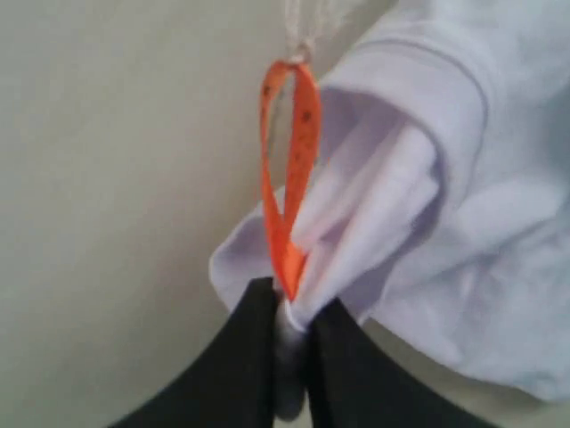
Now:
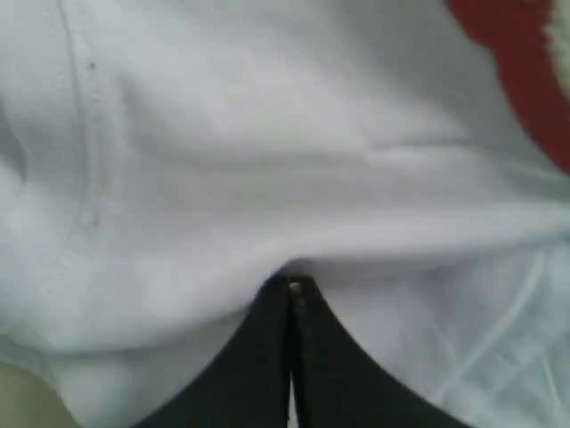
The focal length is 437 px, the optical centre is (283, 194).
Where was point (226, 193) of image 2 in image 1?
out of view
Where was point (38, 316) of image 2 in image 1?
out of view
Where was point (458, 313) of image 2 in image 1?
out of view
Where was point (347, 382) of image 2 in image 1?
on the gripper
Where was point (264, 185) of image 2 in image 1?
out of view
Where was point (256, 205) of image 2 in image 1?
out of view
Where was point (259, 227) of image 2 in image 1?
out of view
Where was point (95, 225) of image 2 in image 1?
out of view
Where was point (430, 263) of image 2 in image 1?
out of view
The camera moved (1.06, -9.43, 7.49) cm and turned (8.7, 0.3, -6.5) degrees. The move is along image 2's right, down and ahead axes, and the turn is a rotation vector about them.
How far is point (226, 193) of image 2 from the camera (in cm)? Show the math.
Same point in image 1: out of view, so can't triangulate
Depth ≈ 12.3 cm
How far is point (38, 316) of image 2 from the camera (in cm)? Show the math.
Same point in image 1: out of view, so can't triangulate
Depth ≈ 11.9 cm
